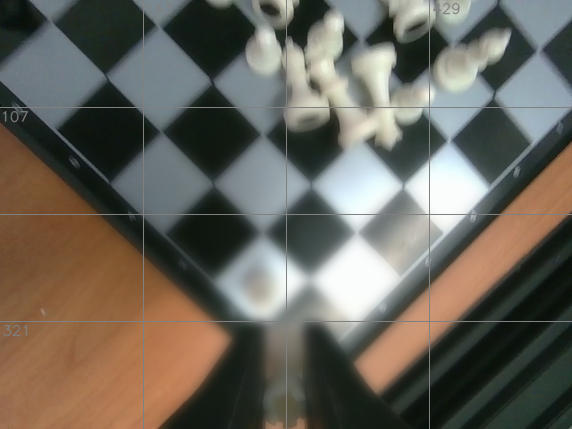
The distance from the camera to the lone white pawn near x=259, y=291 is 0.155 meters.
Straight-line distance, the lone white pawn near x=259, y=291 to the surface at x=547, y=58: 0.179 meters.
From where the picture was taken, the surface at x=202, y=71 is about 0.154 meters away.
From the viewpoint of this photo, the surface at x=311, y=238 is 0.164 meters away.
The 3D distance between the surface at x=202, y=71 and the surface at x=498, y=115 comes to 0.142 meters.
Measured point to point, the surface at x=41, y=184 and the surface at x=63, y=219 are 0.019 meters apart.
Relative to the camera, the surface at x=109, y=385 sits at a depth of 0.176 meters.
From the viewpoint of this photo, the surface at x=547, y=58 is 0.170 meters away.
